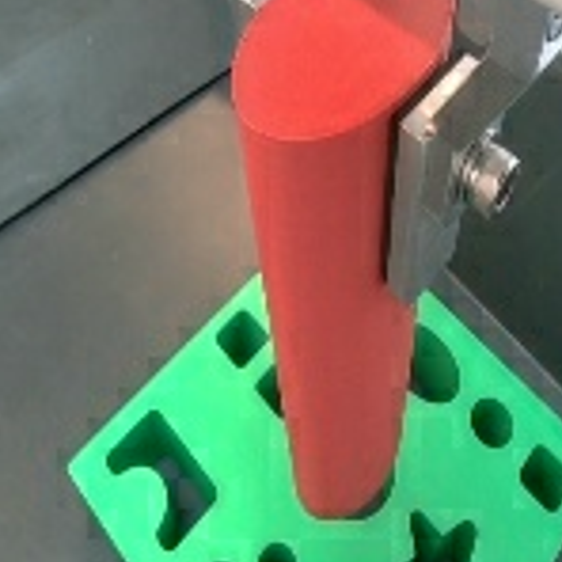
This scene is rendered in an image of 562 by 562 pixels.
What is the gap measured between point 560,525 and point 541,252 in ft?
0.489

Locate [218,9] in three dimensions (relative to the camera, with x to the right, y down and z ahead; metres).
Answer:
(-0.062, -0.204, 0.610)

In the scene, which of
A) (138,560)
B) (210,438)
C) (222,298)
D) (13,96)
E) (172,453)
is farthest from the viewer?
(13,96)

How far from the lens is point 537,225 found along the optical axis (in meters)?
0.404

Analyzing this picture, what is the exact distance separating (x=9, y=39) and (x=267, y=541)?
1.160 ft

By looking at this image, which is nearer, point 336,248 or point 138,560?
point 336,248

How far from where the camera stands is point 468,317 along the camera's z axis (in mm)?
450

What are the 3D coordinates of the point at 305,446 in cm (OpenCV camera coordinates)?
(0.8, 3.8, 17.9)

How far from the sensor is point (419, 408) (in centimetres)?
35.8

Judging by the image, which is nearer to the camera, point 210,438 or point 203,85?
point 210,438

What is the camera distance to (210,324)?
1.276ft

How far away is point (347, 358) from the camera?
0.149m

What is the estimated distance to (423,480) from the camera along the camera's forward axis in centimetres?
33.7

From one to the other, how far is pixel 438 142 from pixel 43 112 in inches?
18.59

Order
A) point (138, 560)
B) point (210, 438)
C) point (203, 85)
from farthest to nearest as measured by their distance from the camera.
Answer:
point (203, 85), point (210, 438), point (138, 560)

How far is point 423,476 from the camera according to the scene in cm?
33.8

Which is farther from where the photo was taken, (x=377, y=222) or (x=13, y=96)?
(x=13, y=96)

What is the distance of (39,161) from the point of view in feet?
1.676

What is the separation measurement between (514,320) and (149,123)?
0.340 metres

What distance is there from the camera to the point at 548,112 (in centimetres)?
37.8

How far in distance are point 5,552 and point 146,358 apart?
129 millimetres

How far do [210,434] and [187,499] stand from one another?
0.150 ft

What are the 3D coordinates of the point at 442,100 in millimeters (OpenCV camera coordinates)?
(29, -24, 105)
